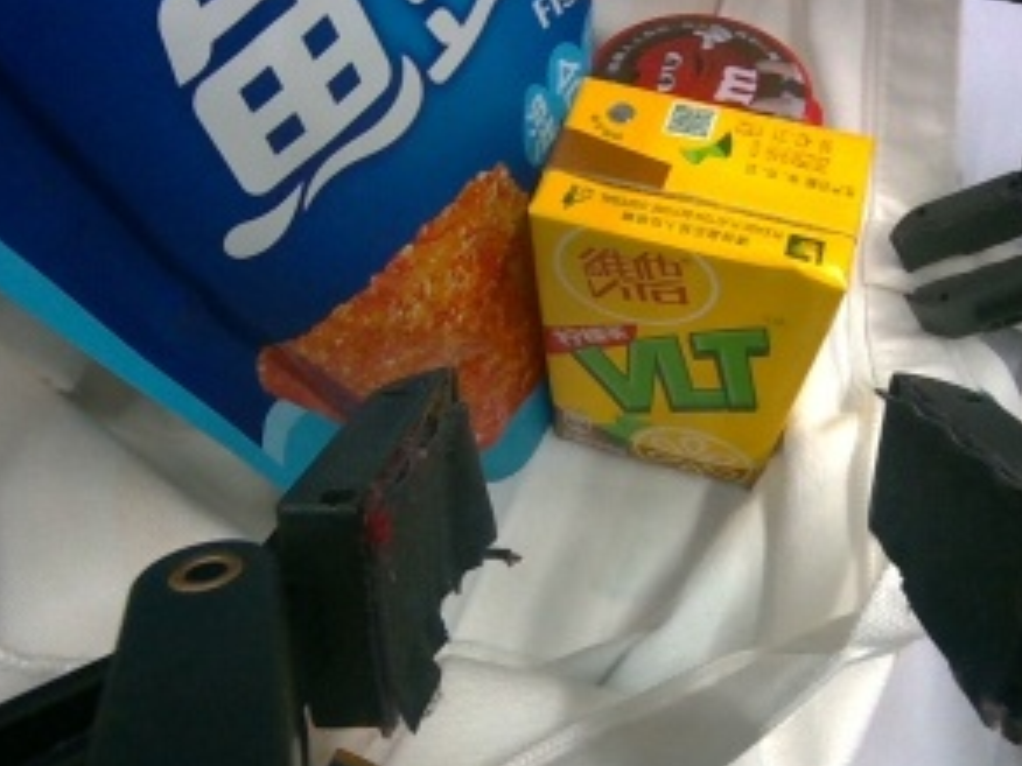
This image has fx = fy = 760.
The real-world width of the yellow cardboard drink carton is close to 60 millimeters.
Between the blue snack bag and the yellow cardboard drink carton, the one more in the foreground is the blue snack bag.
